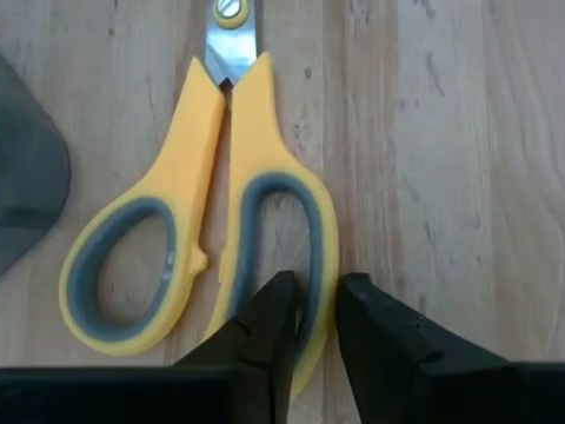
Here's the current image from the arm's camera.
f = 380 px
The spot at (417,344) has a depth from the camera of 63 mm.
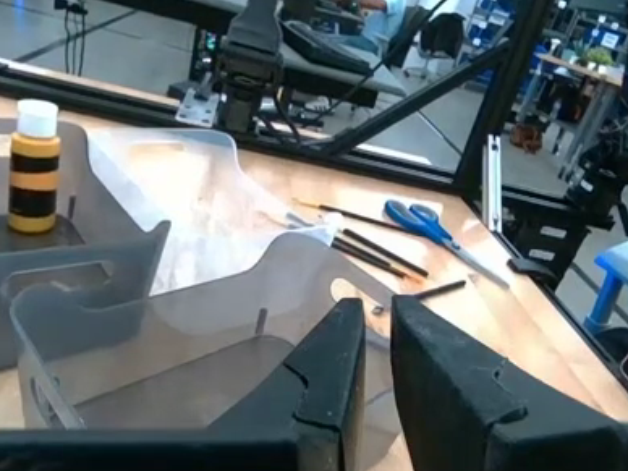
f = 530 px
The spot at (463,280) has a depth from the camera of 583 mm.
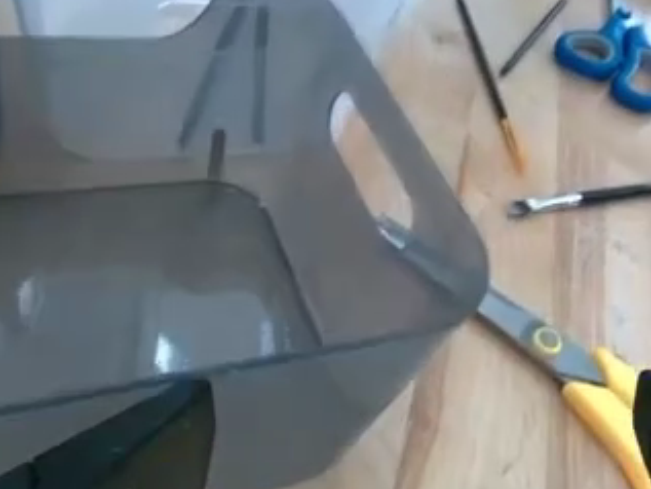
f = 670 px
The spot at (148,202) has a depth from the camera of 254 mm.
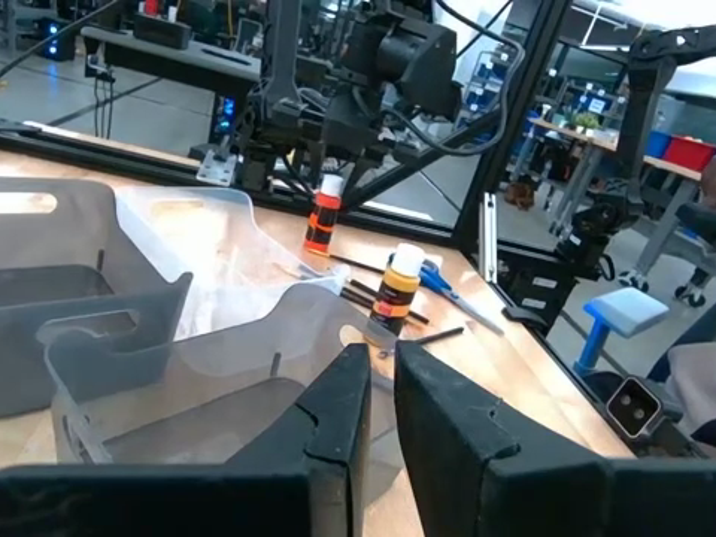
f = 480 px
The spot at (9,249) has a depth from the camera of 402 mm.
